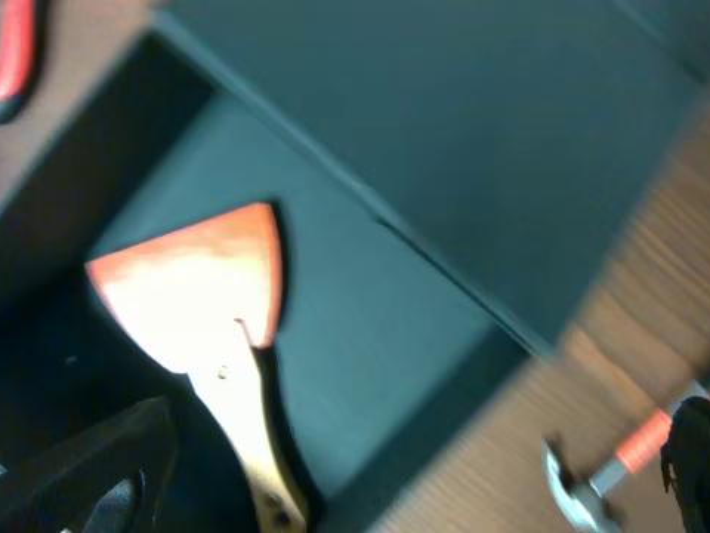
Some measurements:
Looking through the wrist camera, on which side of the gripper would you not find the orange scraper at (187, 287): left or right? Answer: Right.
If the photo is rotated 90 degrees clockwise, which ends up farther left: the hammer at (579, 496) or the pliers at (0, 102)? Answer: The hammer.
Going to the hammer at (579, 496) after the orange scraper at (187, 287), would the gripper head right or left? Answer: Right.
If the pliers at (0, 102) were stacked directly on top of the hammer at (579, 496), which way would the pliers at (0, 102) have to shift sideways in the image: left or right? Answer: Right.
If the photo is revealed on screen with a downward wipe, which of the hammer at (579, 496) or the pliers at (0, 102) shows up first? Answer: The pliers.
